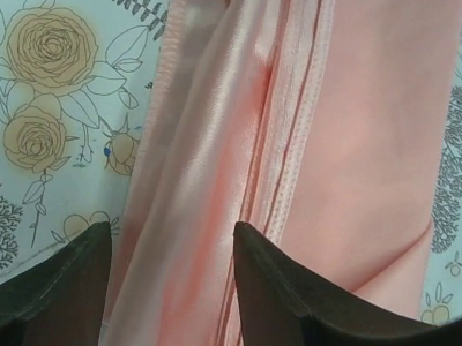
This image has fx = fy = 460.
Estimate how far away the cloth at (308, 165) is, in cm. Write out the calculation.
Actual span ≈ 14.5 cm
Opposite edges: (142, 137), (433, 187)
Span in pixels = √((433 − 142)² + (187 − 137)²) = 295 px
Depth = focal length × actual span ÷ span in pixels = 460 × 14.5 ÷ 295 = 22.6 cm
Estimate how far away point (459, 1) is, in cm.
22.7
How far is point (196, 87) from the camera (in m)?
0.20
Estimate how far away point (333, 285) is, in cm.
9.3
